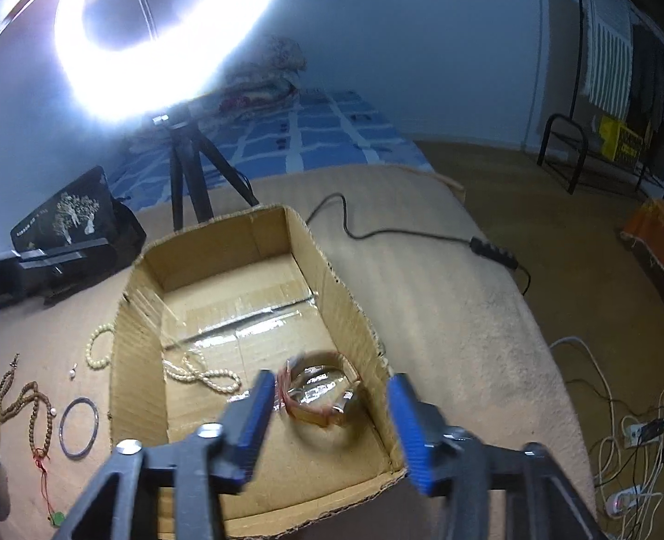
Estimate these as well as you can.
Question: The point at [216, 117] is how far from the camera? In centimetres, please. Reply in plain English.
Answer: The estimated depth of the point at [216, 117] from the camera is 87.3 cm.

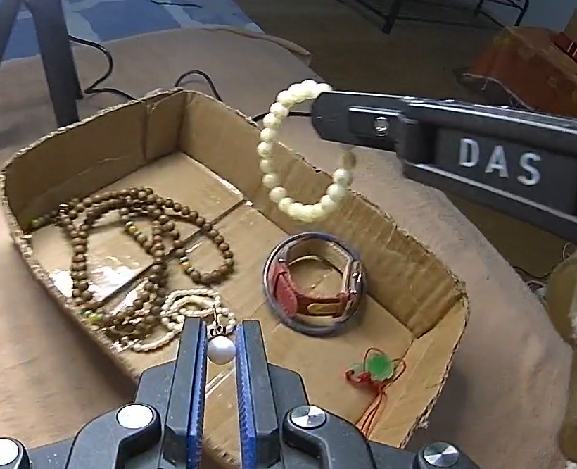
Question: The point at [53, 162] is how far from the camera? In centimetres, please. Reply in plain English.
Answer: The estimated depth of the point at [53, 162] from the camera is 24.9 cm.

